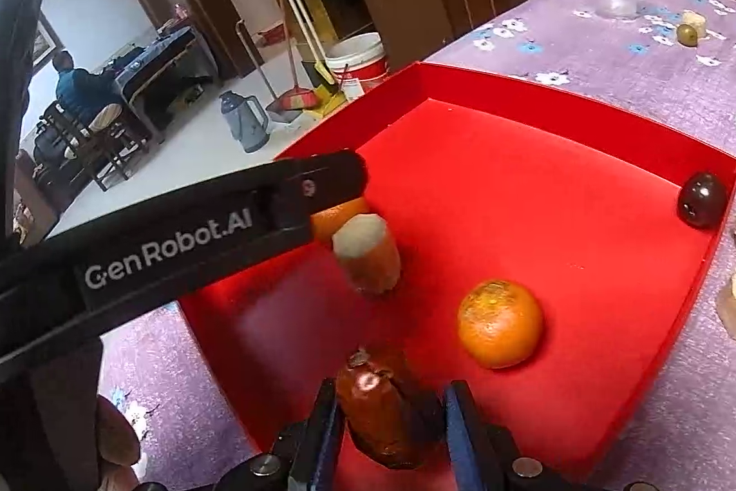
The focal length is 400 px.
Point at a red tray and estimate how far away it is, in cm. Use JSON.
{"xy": [552, 191], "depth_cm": 19.2}
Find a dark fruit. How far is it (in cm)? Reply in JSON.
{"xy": [702, 199], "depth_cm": 13.6}
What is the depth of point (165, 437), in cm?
17.0
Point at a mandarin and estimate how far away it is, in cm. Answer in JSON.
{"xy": [498, 316], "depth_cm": 13.3}
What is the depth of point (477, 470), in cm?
7.6
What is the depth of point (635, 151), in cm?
17.8
